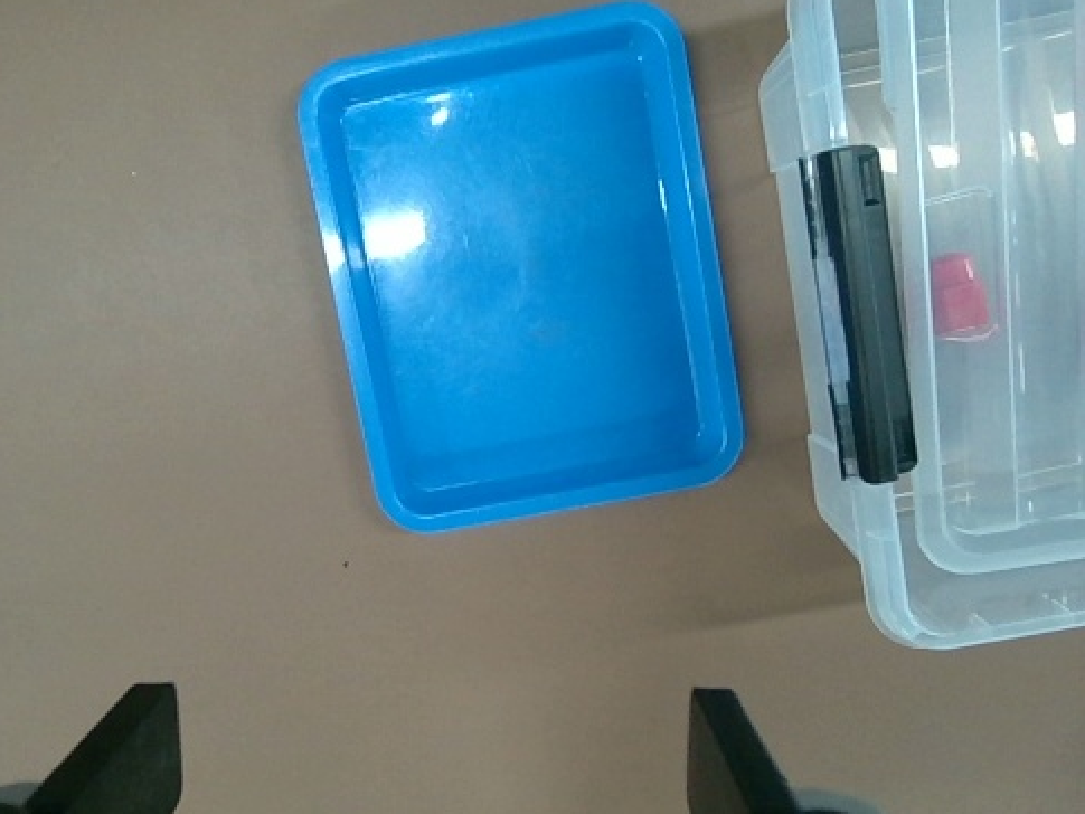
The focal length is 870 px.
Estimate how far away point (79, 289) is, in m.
0.634
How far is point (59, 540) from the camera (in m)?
0.663
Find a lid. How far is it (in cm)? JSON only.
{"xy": [1034, 12], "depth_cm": 57.0}
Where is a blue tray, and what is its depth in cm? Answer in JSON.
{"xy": [508, 177], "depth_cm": 61.4}
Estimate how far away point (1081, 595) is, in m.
0.499
